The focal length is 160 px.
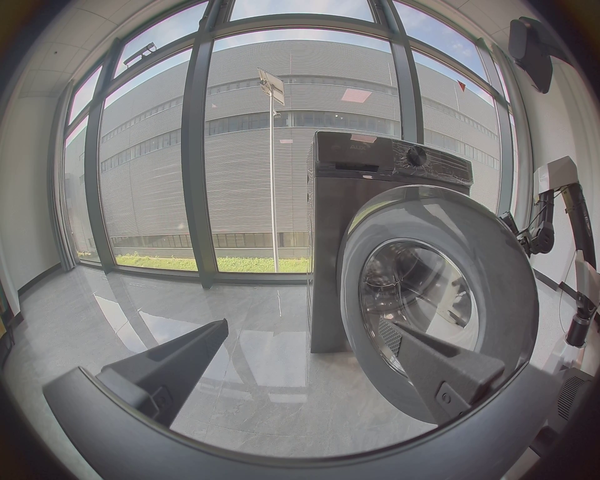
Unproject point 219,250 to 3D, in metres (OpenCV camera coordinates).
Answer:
(-0.618, 0.086, 1.180)

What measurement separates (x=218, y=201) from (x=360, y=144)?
39.73 inches

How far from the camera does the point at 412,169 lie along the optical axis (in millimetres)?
381

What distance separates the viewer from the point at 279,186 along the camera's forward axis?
1.042 metres

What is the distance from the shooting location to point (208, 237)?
1102mm

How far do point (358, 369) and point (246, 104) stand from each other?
63.16 inches

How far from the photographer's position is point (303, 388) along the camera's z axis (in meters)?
0.480

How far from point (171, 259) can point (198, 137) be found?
1.032 m

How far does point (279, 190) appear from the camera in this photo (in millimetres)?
1048

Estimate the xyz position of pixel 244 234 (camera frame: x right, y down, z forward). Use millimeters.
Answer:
(-399, -39, 1140)

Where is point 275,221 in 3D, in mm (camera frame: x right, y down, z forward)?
(-164, -126, 1112)

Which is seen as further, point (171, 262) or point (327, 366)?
point (171, 262)

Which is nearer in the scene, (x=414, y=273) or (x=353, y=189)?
(x=353, y=189)

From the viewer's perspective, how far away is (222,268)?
122.7 cm

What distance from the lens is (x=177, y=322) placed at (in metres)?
0.748

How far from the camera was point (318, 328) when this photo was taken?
564 mm

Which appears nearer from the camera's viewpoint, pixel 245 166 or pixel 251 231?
pixel 245 166

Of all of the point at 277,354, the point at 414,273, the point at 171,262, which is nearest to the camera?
the point at 414,273

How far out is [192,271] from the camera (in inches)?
48.82

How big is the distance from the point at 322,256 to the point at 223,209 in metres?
0.899

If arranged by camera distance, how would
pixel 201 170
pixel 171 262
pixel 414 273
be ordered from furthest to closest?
pixel 171 262
pixel 201 170
pixel 414 273

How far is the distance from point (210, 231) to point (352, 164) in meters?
1.097

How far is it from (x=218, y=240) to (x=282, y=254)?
1.638 feet
